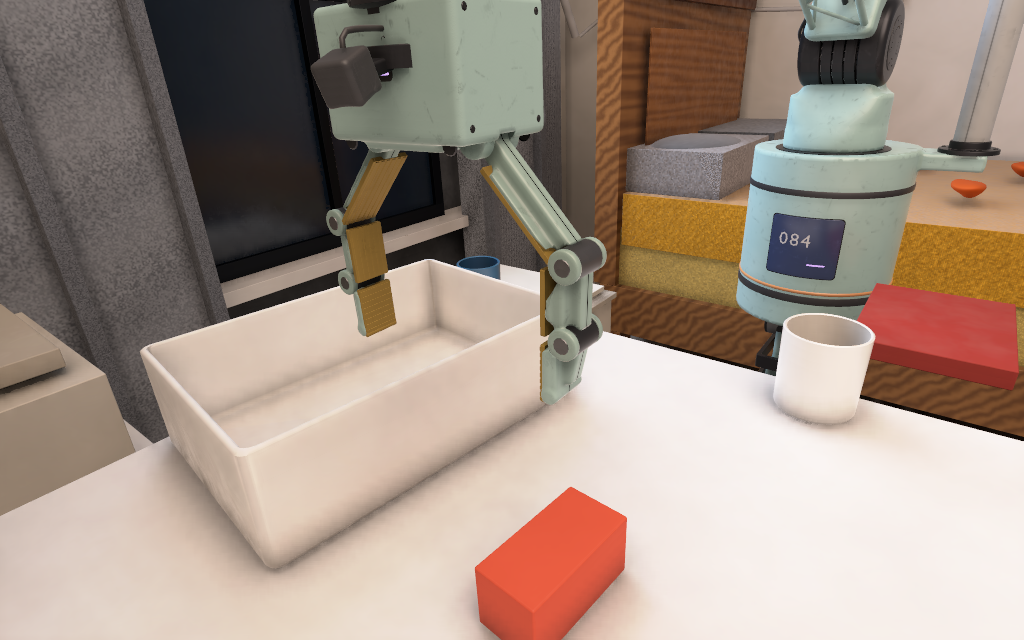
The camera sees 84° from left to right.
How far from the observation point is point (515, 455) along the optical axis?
0.645m

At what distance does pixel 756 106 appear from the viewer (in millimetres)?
2940

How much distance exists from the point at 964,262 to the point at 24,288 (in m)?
2.418

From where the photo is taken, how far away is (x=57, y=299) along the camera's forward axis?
1.387 meters

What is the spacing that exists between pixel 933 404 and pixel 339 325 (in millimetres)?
1796

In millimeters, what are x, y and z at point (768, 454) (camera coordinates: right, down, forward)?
(284, 149, 627)

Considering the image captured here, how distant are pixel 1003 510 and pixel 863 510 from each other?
0.128 meters

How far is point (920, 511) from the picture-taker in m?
0.540

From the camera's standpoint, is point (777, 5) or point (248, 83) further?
point (777, 5)

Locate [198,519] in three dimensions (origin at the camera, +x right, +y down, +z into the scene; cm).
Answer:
(-31.8, 20.2, 57.3)

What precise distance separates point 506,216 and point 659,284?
0.866 metres

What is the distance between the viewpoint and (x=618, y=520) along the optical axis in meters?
0.465

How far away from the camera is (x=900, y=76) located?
2.537m

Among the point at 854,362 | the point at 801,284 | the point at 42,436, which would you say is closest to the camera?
the point at 854,362

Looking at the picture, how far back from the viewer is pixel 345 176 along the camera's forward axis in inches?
87.85

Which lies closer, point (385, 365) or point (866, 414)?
point (866, 414)

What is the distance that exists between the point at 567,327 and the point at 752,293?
98.0 cm

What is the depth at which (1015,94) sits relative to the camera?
7.642 ft

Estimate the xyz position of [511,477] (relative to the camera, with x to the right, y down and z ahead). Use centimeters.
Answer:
(-0.1, 17.0, 61.1)

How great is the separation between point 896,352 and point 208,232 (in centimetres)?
190.9

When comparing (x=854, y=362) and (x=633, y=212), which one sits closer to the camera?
(x=854, y=362)

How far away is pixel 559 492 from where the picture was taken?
0.586 m

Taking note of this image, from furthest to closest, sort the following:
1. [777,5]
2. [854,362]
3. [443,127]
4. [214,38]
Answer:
[777,5]
[214,38]
[854,362]
[443,127]
